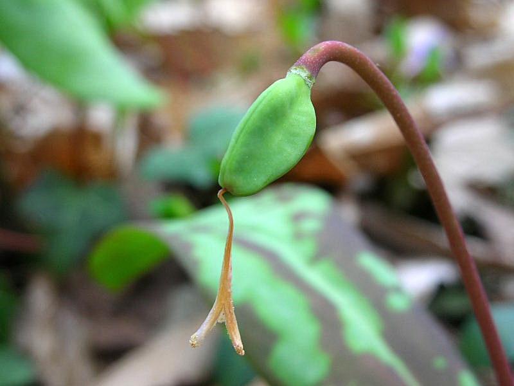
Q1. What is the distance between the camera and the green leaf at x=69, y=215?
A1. 0.200 meters.

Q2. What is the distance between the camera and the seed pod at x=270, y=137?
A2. 0.088 meters.

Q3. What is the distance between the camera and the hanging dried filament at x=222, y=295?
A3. 0.091 meters.

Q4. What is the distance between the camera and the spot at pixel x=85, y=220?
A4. 0.200 meters.

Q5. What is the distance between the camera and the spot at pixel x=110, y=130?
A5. 0.234 meters.

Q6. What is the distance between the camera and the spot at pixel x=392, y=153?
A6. 0.225 meters.

